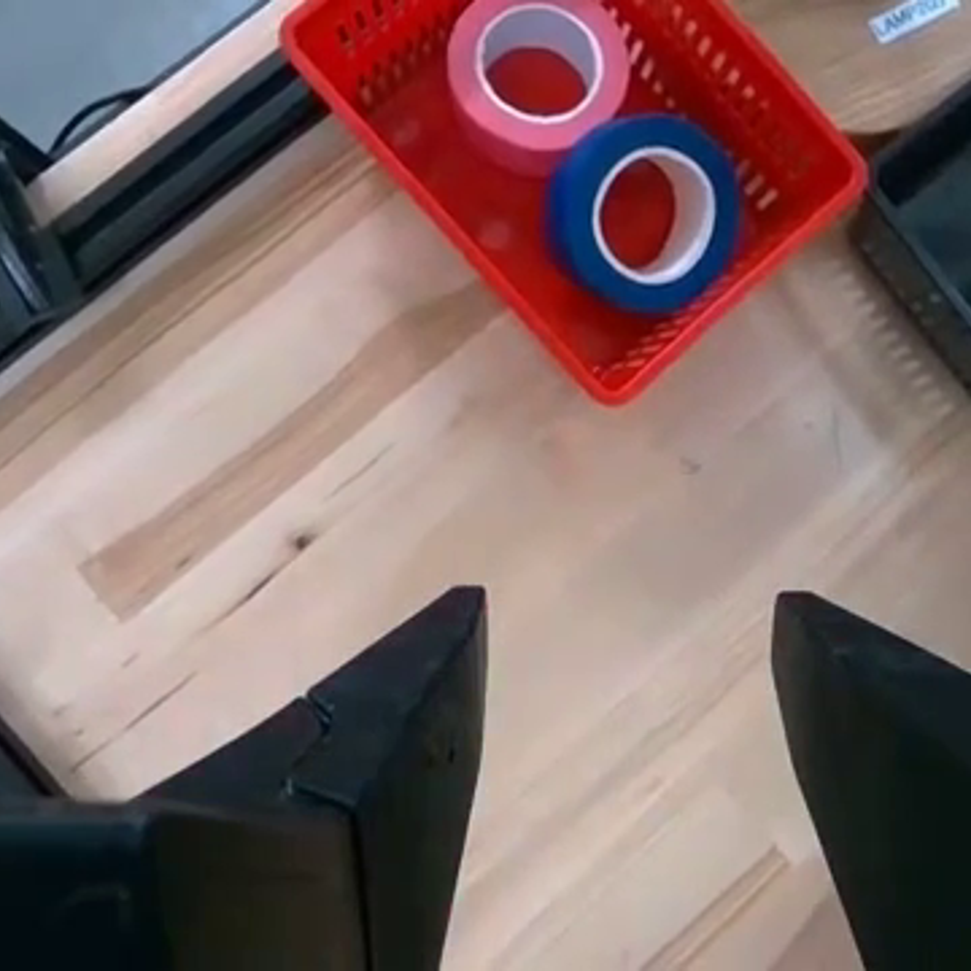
If the camera pans right, will the blue tape roll at pixel (654, 287) drift toward the middle of the frame?
[A] yes [B] no
A

To retreat from the blue tape roll at pixel (654, 287), should a gripper at the image's centre head left or right in the picture?
[A] left [B] right
A

